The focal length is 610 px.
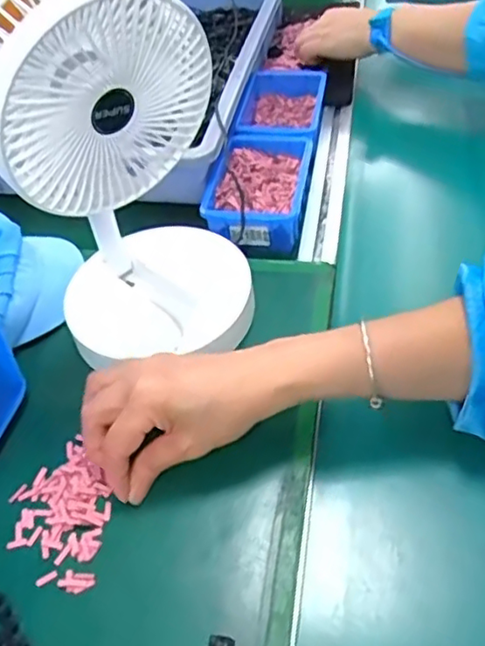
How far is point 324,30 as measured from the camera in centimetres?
76.8

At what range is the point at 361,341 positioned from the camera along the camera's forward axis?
16.45 inches

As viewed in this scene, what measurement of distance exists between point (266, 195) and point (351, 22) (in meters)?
0.301

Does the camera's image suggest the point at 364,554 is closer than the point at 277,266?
Yes

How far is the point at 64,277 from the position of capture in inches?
23.02

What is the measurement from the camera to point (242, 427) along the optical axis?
1.325 feet

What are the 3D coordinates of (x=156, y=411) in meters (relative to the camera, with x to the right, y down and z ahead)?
(-0.054, 0.055, 0.389)

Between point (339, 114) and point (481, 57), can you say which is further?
point (339, 114)

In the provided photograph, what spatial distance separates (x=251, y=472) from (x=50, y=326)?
22.6 cm

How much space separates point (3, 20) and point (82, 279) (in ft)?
0.777

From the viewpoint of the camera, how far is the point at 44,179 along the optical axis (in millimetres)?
381

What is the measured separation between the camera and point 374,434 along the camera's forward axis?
0.459 meters

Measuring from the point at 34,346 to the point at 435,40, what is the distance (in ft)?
1.847

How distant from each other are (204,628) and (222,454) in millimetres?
108

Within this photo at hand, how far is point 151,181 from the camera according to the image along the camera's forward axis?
1.490 feet

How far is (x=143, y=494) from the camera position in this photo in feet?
1.384

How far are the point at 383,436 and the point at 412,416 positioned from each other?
0.088 ft

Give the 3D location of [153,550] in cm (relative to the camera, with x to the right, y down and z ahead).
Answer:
(-5.7, 14.6, 40.5)

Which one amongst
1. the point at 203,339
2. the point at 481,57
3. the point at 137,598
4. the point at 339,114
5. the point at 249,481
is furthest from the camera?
the point at 339,114

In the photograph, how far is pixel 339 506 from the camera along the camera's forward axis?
0.430 metres

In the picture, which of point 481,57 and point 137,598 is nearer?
point 137,598

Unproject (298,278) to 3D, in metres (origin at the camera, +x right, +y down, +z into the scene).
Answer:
(0.051, -0.042, 0.554)

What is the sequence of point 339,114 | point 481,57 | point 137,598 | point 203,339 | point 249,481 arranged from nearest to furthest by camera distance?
point 137,598 < point 249,481 < point 203,339 < point 481,57 < point 339,114
